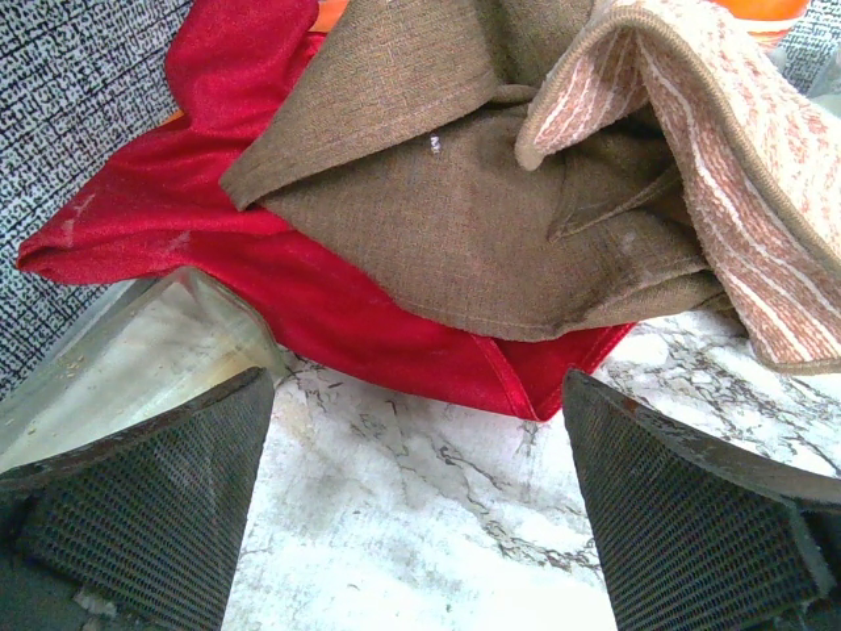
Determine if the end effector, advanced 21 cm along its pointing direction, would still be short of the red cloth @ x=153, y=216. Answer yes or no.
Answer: No.
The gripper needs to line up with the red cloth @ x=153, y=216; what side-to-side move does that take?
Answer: Left: 12.2 cm.
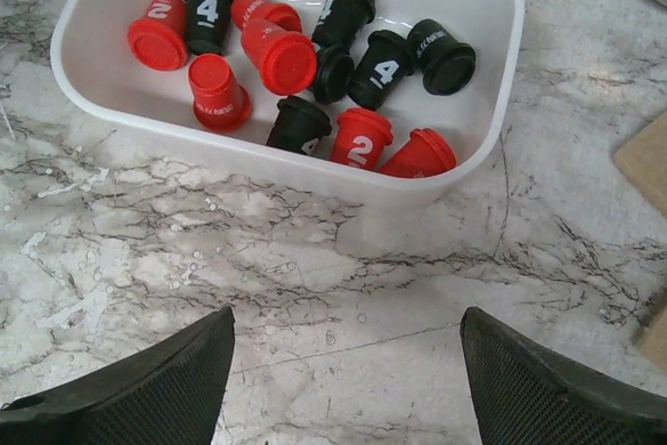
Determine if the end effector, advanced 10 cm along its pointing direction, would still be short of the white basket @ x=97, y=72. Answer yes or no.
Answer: Yes.
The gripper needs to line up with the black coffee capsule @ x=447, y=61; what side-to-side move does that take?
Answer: Right: 6.2 cm.
